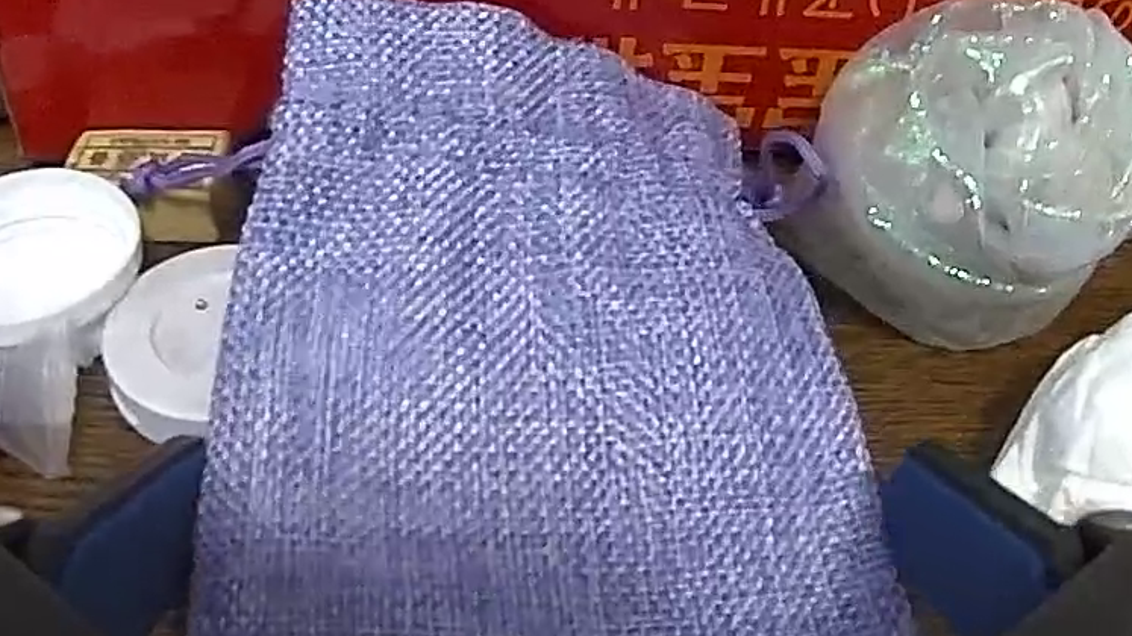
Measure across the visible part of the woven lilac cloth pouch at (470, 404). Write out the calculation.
True size: about 9.4 cm
Opposite edges: (218, 377), (864, 446)
Apparent size = sqrt((864 - 218)^2 + (446 - 377)^2) = 650 px
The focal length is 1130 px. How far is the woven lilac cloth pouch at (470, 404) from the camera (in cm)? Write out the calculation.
Distance = focal length * true size / apparent size = 1130 * 9.4 / 650 = 16.3 cm
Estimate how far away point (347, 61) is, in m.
0.18
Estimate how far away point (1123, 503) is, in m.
0.14
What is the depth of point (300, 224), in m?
0.17
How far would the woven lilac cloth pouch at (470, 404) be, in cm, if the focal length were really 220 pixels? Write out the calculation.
Distance = focal length * true size / apparent size = 220 * 9.4 / 650 = 3.2 cm
